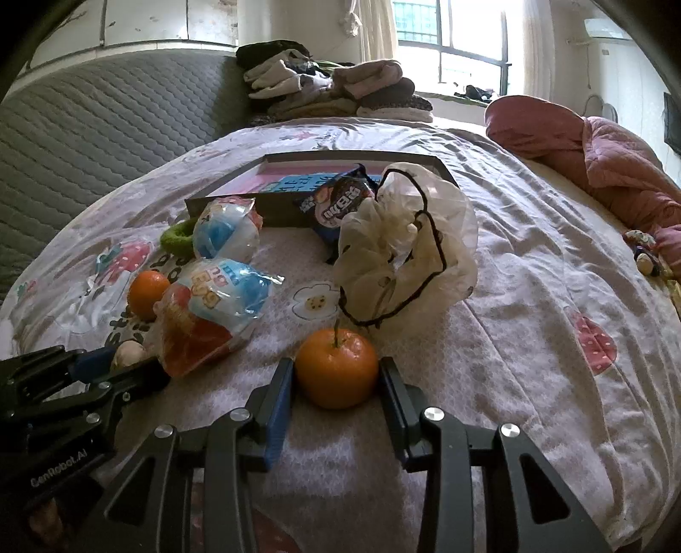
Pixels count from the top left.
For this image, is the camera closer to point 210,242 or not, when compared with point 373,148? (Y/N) Y.
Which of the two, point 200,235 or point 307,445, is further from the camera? Point 200,235.
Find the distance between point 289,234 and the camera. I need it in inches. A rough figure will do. Roughly 9 inches.
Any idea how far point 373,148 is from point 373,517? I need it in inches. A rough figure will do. Roughly 24 inches.
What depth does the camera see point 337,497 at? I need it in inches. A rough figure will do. Roughly 3 inches.
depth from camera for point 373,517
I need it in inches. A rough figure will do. Roughly 3 inches.
